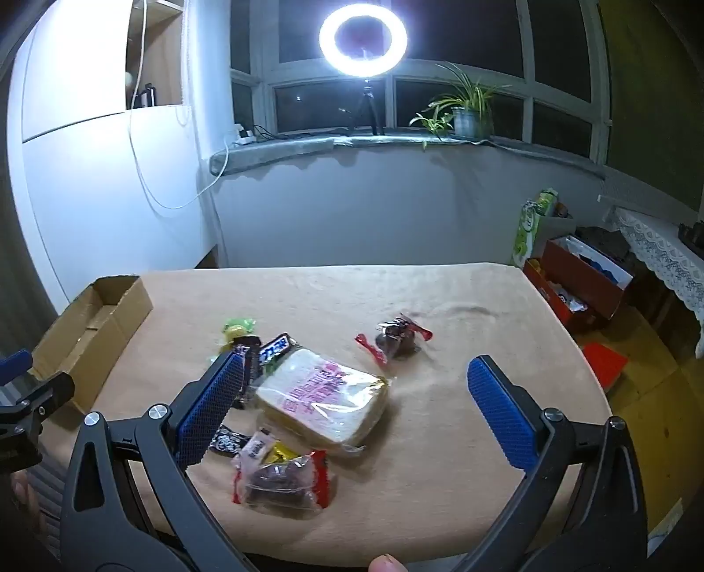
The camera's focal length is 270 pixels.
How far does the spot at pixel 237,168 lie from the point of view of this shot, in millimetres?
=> About 771 millimetres
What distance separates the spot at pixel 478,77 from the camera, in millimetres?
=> About 1143 millimetres
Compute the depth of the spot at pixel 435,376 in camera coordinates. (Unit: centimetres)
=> About 27.3 centimetres
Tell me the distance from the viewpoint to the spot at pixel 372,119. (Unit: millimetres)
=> About 750 millimetres
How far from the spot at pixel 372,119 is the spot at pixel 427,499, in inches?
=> About 35.6 inches
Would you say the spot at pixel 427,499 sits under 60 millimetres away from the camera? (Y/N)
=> N
